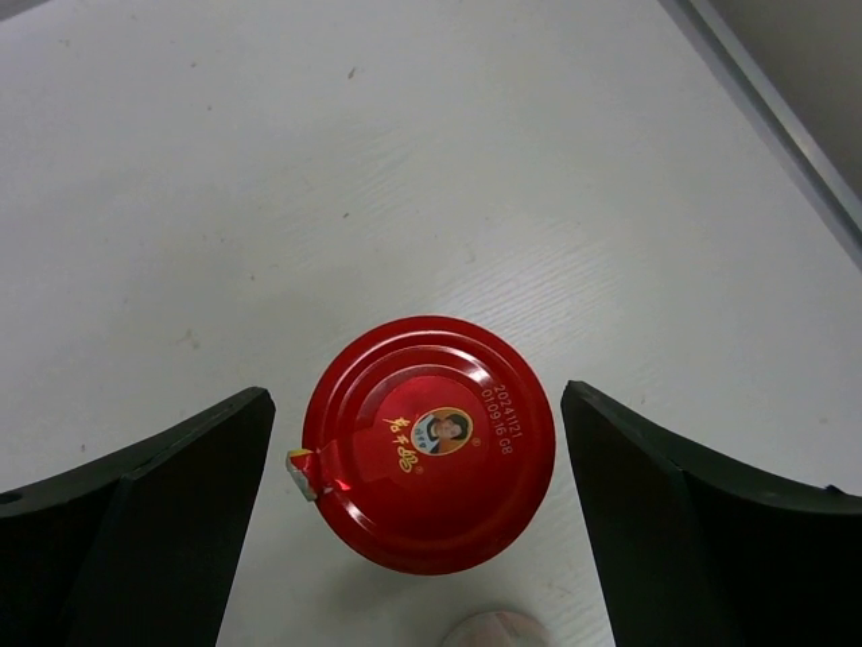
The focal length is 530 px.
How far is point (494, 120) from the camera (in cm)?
30.6
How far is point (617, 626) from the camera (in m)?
0.107
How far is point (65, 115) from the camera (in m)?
0.310
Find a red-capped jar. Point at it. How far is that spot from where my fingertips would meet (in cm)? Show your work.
Where the fingertips would meet: pixel (415, 397), depth ≈ 14.9 cm
Red-capped jar: pixel (423, 464), depth ≈ 13.4 cm
Forward = object depth − fingertip depth = 13.4 − 14.9 = -1.5 cm
Right of the fingertips ≈ 0.2 cm
Down from the fingertips ≈ 1.5 cm
Straight-line distance = √(forward² + right² + down²) = √((-1.5)² + 0.2² + 1.5²) = 2.1 cm
